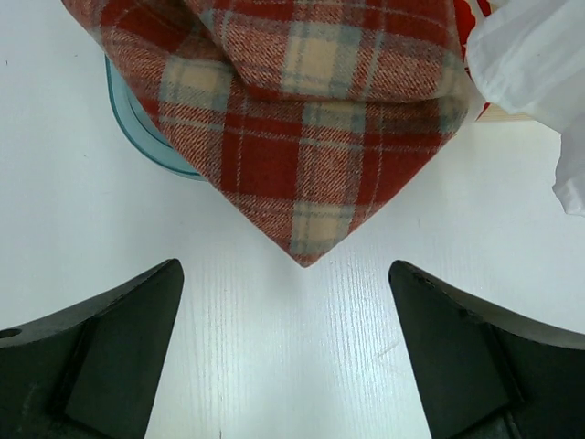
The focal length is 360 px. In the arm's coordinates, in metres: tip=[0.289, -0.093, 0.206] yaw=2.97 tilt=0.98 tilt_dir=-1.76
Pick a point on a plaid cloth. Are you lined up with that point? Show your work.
Plaid cloth: at (307, 105)
Where the gripper would land if it went straight down: (285, 266)
Error right in the picture ≈ 0.011 m
Error up in the picture ≈ 0.103 m
Picture right, in the arm's axes = (cos(yaw), sin(yaw)) = (cos(2.97), sin(2.97)) = (-0.985, 0.171)
Picture up, in the arm's axes = (-sin(yaw), cos(yaw)) = (-0.171, -0.985)
Move = error right × picture right + error up × picture up = 0.011 × (-0.985, 0.171) + 0.103 × (-0.171, -0.985) = (-0.028, -0.100) m
Target = tip + move = (0.289, -0.093) + (-0.028, -0.100) = (0.261, -0.193) m
Distance to move = √((-0.028)² + (-0.100)²) = 0.104 m
Lined up (within 0.02 m)? 0.104 ≥ 0.02, so no
